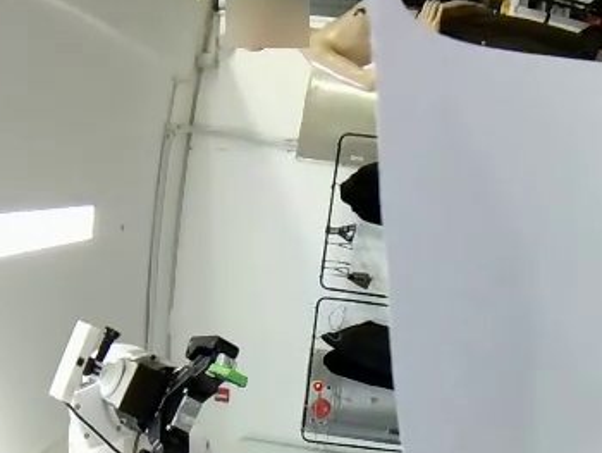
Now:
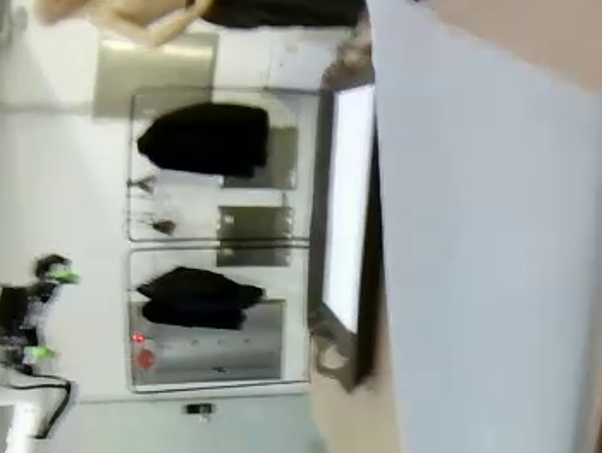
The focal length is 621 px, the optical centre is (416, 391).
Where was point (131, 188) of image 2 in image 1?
[330, 235]
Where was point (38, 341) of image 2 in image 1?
[182, 448]
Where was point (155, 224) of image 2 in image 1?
[350, 275]
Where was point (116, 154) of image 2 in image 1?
[317, 196]
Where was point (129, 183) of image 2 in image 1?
[328, 229]
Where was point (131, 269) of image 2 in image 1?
[319, 316]
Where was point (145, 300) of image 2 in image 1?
[328, 349]
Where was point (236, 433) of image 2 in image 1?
out of view
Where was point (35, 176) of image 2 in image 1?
[231, 205]
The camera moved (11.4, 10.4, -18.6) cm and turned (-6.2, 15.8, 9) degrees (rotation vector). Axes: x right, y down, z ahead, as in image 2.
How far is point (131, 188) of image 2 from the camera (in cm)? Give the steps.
Match in image 1: (330, 235)
Lens distortion: too large to triangulate
Depth ~ 383.0 cm
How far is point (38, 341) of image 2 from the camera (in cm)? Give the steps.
Match in image 1: (182, 448)
Lens distortion: too large to triangulate
Depth ~ 67.1 cm
